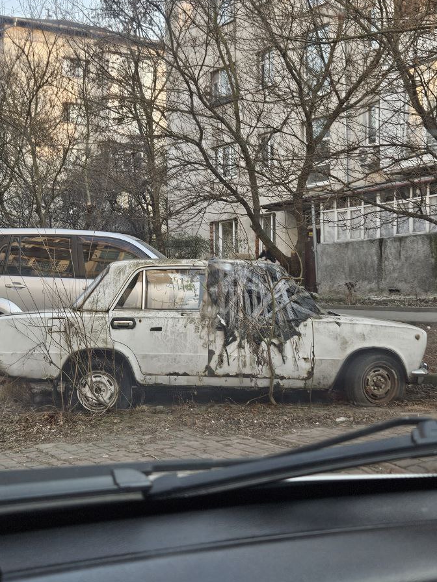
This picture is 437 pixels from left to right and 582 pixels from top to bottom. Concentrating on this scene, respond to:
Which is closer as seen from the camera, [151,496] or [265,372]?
[151,496]

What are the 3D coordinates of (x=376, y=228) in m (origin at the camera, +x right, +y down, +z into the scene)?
(2.59, -1.02, 12.95)

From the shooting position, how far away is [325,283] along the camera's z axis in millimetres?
28284

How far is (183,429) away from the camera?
18.0ft

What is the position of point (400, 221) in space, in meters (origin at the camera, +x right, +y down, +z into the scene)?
(2.97, -1.13, 12.88)

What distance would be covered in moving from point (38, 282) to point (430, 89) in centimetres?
565

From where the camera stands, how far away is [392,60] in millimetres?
9378

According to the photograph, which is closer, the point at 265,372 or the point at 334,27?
the point at 265,372

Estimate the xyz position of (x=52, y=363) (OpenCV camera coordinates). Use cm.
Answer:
(-158, 69, 747)

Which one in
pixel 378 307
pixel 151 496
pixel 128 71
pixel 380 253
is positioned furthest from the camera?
pixel 380 253

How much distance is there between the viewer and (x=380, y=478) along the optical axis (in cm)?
159

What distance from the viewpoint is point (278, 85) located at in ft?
38.6

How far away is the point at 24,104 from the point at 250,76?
10.3 meters

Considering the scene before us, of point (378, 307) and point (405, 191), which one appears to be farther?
point (378, 307)

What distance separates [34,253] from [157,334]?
11.7 ft

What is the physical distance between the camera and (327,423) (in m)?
4.81

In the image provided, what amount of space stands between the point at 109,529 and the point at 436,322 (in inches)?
532

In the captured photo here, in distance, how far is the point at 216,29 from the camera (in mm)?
12575

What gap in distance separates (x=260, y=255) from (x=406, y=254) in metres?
16.8

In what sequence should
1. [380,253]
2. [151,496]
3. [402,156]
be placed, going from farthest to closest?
1. [380,253]
2. [402,156]
3. [151,496]

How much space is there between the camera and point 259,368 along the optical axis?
7759 mm

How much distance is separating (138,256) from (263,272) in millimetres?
2976

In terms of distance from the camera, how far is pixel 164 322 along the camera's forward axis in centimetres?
790
